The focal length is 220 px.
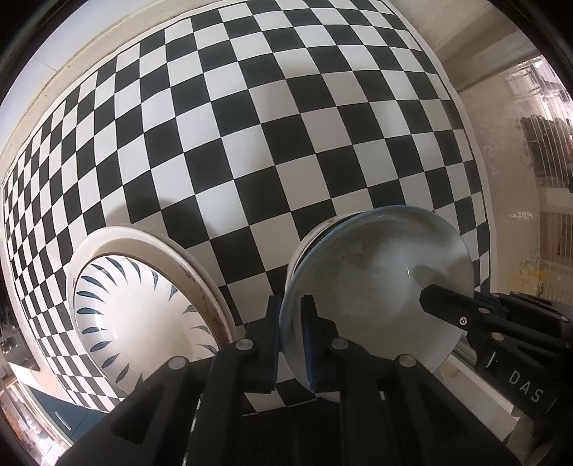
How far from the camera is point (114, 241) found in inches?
5.43

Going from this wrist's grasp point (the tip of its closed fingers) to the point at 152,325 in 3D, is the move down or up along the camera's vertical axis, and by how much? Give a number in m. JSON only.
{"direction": "down", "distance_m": 0.041}

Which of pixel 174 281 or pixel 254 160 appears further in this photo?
pixel 254 160

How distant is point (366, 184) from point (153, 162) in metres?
0.199

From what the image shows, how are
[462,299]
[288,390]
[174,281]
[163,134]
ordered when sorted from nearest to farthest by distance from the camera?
[462,299], [174,281], [163,134], [288,390]

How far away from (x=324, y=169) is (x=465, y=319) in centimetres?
15.5

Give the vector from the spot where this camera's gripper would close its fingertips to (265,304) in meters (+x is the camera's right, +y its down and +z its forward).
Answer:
(-0.018, 0.019, 0.061)

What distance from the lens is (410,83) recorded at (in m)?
0.168

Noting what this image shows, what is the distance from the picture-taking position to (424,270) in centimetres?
11.7

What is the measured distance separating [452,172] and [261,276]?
23.8 cm

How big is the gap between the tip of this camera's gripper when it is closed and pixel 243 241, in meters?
0.074

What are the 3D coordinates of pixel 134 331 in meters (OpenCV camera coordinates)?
(-0.151, 0.086, 0.168)

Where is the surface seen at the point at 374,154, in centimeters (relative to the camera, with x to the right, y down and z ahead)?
(8.2, -8.4, 17.9)

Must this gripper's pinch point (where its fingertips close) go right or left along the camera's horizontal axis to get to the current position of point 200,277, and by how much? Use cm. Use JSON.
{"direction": "left", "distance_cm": 6.1}

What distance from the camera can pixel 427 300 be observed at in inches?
4.33

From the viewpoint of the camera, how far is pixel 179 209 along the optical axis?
0.175 meters

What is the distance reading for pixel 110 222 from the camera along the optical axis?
169mm

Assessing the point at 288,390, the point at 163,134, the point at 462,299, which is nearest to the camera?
the point at 462,299

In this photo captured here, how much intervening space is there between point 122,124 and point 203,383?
245 mm

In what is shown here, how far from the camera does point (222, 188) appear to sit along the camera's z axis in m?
0.175

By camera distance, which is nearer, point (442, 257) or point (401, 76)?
point (442, 257)

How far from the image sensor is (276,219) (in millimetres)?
182

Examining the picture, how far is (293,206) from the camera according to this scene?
0.595ft

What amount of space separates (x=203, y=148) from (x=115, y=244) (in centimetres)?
11.2

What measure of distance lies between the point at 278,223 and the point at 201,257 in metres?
0.073

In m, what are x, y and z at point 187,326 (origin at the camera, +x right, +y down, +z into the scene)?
(-0.085, 0.070, 0.165)
